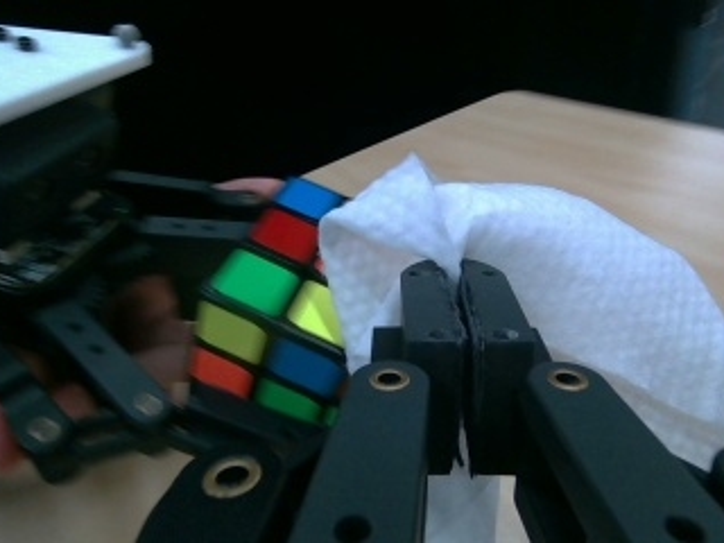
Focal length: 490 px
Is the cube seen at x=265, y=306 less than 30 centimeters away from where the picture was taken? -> Yes
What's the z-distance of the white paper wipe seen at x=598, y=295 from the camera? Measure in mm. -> 114
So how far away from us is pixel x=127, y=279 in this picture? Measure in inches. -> 6.6
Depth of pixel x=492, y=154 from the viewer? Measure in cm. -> 46.3
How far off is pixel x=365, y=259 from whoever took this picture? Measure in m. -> 0.107
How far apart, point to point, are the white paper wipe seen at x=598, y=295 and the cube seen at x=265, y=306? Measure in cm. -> 8.5
